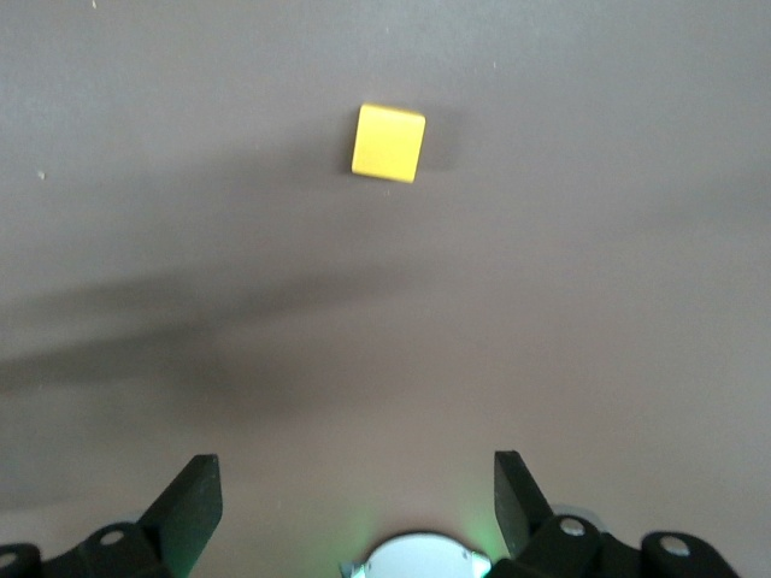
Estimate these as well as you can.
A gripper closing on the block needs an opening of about 2.1 in.
